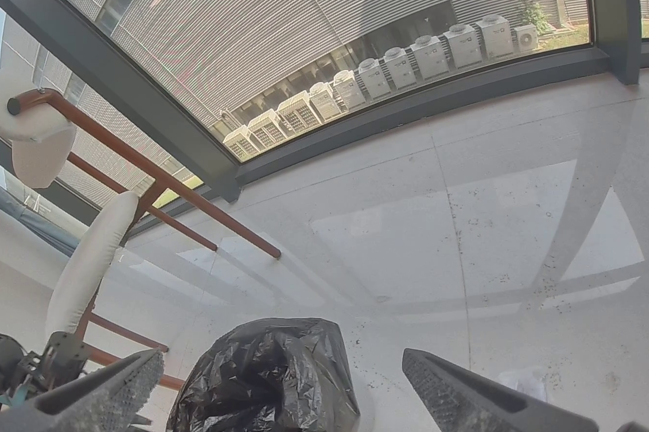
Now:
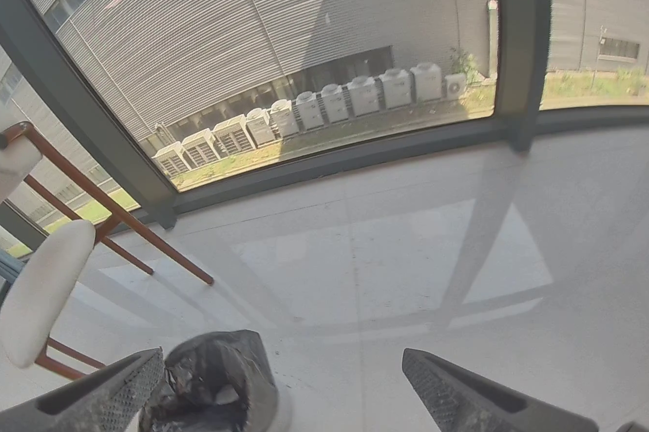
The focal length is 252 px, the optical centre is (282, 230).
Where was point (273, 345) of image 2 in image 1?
[351, 330]
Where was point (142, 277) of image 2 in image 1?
[207, 254]
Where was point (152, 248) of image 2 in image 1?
[216, 223]
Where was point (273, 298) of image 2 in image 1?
[351, 272]
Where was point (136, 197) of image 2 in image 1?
[199, 174]
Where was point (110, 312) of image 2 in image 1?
[175, 291]
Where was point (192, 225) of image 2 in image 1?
[257, 195]
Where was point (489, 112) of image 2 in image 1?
[586, 42]
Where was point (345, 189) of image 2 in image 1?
[432, 137]
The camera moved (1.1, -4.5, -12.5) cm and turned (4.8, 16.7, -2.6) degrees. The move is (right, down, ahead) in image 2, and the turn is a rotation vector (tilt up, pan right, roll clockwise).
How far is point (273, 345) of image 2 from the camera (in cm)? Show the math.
Same point in image 1: (351, 330)
Lens distortion: small
Corrected for the turn = (351, 330) rotated by (-4.8, -16.7, 2.6) degrees = (272, 353)
Disparity in y = 353 − 345 = 8 px, too small to triangulate
Estimated depth ≈ 62.3 cm
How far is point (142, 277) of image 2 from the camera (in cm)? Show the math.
Same point in image 1: (207, 254)
Lens distortion: too large to triangulate
Estimated depth ≈ 98.6 cm
